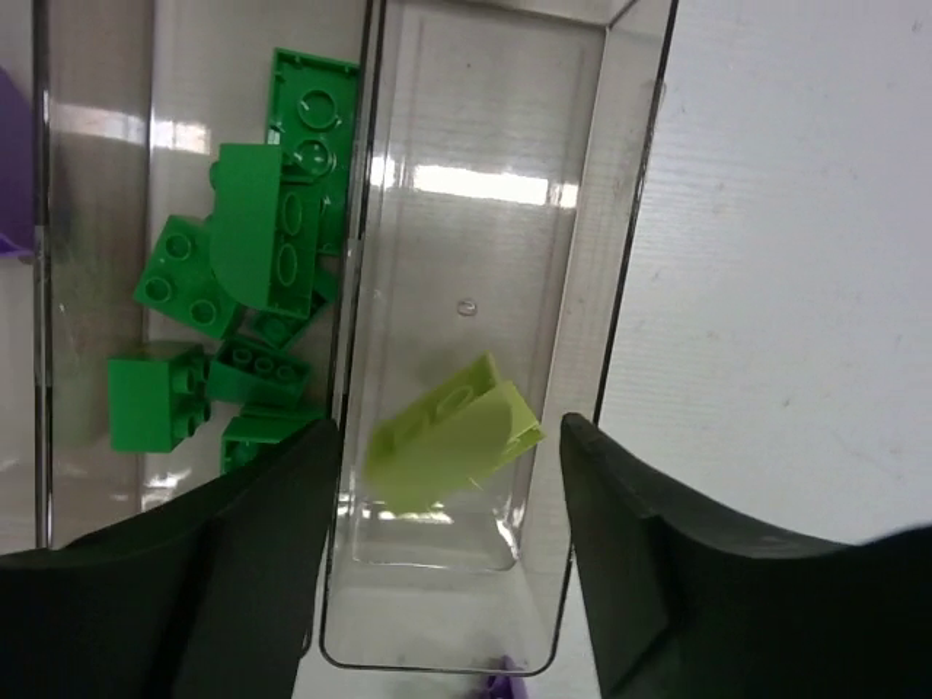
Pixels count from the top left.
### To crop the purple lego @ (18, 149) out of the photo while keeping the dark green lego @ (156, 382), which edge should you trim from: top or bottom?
top

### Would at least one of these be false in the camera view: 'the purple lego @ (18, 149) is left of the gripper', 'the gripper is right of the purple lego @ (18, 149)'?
no

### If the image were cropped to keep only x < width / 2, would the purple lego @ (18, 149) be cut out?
no

